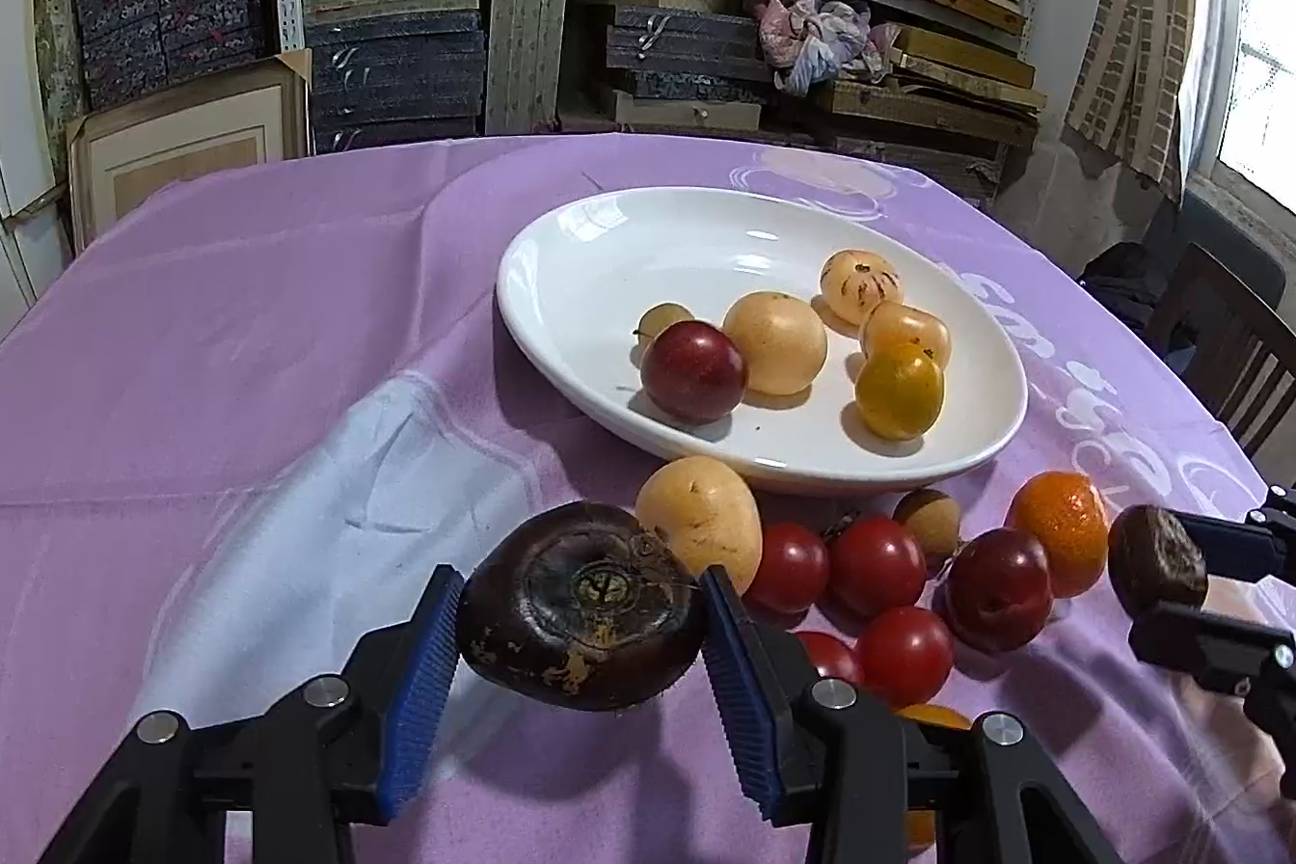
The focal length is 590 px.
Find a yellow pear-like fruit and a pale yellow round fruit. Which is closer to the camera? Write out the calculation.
Yellow pear-like fruit: at (701, 522), depth ≈ 15.5 cm
Pale yellow round fruit: at (775, 343), depth ≈ 22.5 cm
Comparison: 15.5 < 22.5
Closer: yellow pear-like fruit
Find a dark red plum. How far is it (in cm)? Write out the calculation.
Location: (693, 372)
Edges: (658, 337), (731, 410)
Size in pixels = sqrt((731 - 658)^2 + (410 - 337)^2) = 103 px
Actual size ≈ 3.8 cm
Depth = focal length * actual size / size in pixels = 590 * 3.8 / 103 = 21.8 cm
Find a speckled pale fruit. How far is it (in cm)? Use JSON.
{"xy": [860, 285], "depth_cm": 27.1}
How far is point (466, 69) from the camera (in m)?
1.119
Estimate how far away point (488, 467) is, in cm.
21.3
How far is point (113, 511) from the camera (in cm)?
18.8
